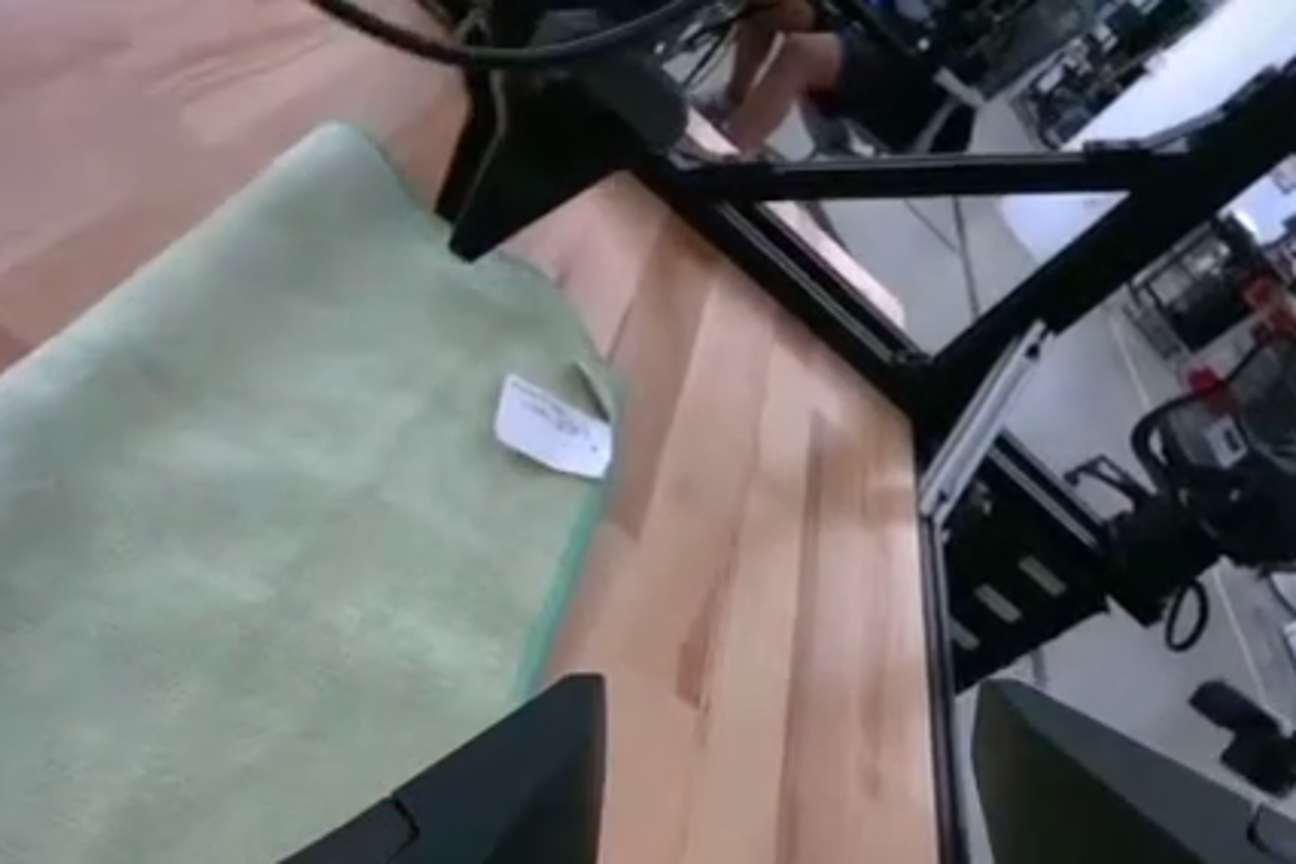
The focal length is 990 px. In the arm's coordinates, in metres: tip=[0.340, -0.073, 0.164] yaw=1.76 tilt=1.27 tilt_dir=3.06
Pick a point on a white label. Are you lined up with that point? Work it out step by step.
White label: at (555, 427)
Going straight down, the gripper lands: below the image
Offset right in the image ~ 0.042 m
Offset up in the image ~ 0.283 m
Image right, in the arm's axes = (cos(yaw), sin(yaw)) = (cos(1.76), sin(1.76)) = (-0.188, 0.982)
Image up, in the arm's axes = (-sin(yaw), cos(yaw)) = (-0.982, -0.188)
Move = offset right * image right + offset up * image up = 0.042 * (-0.188, 0.982) + 0.283 * (-0.982, -0.188) = (-0.286, -0.012) m
Goal = tip + move = (0.340, -0.073) + (-0.286, -0.012) = (0.054, -0.085) m
Length of the move = sqrt((-0.286)**2 + (-0.012)**2) = 0.286 m
Lined up (within 0.02 m)? 0.286 >= 0.02, so no
